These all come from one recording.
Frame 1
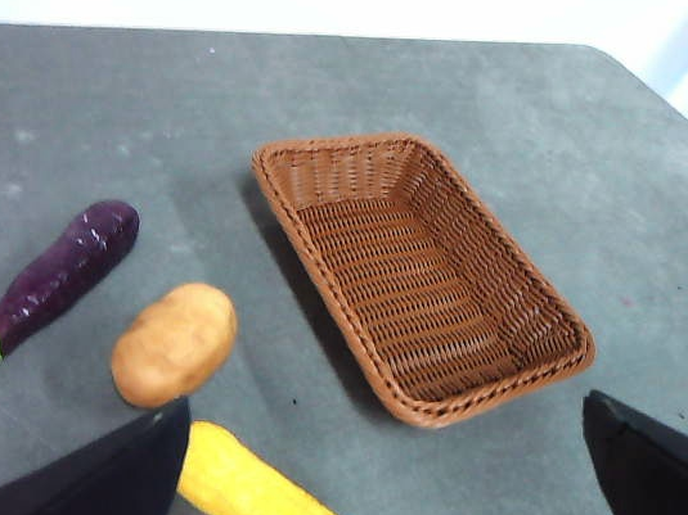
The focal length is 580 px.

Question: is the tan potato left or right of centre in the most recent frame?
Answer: Left.

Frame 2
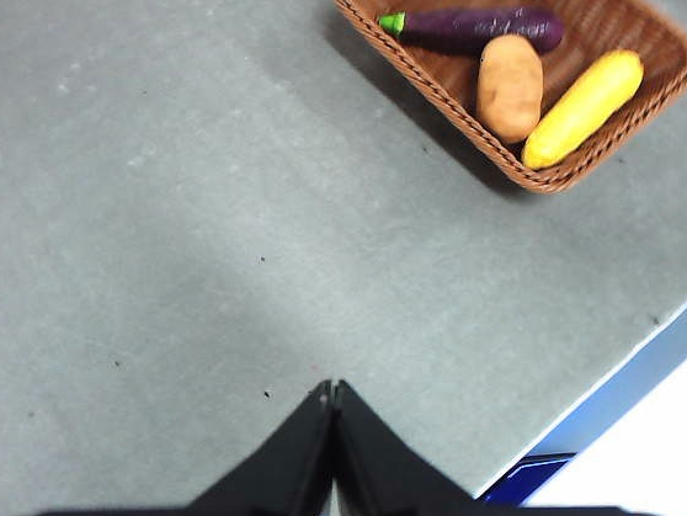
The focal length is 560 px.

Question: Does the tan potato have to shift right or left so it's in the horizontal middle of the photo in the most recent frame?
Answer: Left.

